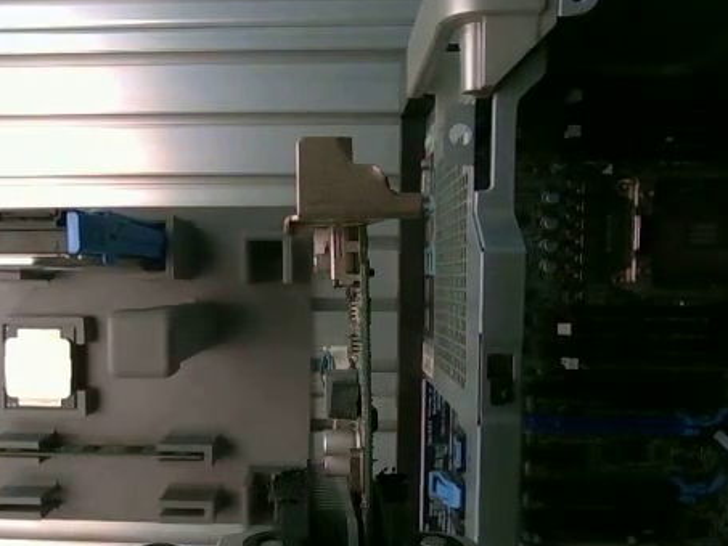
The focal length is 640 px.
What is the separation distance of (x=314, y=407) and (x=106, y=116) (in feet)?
0.77

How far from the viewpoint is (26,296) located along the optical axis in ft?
1.31

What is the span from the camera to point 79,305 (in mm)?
401

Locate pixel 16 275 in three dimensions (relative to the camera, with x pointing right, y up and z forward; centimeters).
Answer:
(-20.7, -0.1, 36.0)

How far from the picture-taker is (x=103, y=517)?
15.70 inches

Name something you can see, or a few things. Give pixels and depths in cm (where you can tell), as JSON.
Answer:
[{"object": "case wall", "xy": [452, 275], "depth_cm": 30.8}, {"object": "gpu", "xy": [355, 355]}]

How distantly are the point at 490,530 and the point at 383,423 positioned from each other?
172mm

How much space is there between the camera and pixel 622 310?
39.8 cm

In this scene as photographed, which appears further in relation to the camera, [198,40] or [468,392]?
[198,40]

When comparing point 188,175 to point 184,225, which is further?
point 188,175

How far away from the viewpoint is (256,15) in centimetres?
41.1

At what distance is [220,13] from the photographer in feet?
1.35

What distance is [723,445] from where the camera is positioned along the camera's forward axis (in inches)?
15.81

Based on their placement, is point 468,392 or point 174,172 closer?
point 468,392

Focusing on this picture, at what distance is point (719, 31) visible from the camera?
0.32 meters

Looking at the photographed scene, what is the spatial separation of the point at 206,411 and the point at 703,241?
325 millimetres

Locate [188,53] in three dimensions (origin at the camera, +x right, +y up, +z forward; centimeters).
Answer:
(-11.4, 14.2, 41.0)

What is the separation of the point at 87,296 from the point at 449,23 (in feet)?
0.92
